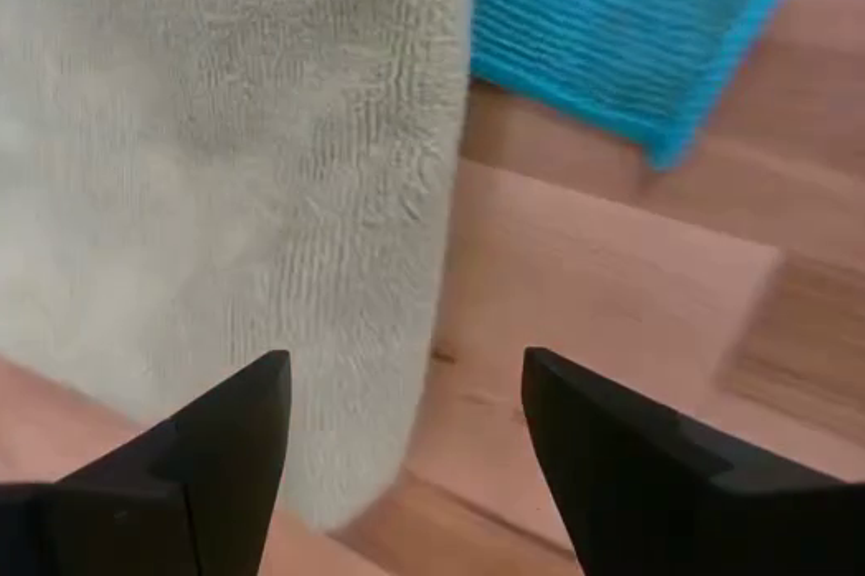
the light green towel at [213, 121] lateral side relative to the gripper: left
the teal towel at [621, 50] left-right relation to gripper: right
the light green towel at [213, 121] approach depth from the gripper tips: 7 cm
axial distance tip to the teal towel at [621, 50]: 2 cm
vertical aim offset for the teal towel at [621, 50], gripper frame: 6 cm up
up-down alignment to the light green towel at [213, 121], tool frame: 4 cm up
